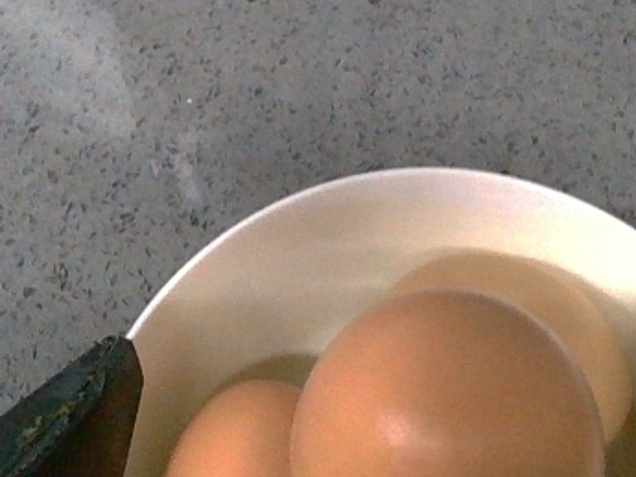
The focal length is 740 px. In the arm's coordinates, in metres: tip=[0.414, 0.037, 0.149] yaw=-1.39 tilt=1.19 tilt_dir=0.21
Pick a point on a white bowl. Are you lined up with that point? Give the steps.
White bowl: at (260, 299)
Going straight down, the gripper lands at: (420, 361)
Error right in the image ≈ -0.030 m
Error up in the image ≈ 0.029 m
Image right, in the arm's axes = (cos(yaw), sin(yaw)) = (cos(-1.39), sin(-1.39)) = (0.180, -0.984)
Image up, in the arm's axes = (-sin(yaw), cos(yaw)) = (0.984, 0.180)
Move = error right × image right + error up × image up = -0.030 × (0.180, -0.984) + 0.029 × (0.984, 0.180) = (0.023, 0.035) m
Target = tip + move = (0.414, 0.037) + (0.023, 0.035) = (0.437, 0.072) m
Length of the move = √(0.023² + 0.035²) = 0.042 m
Lined up (within 0.02 m)? 0.042 ≥ 0.02, so no
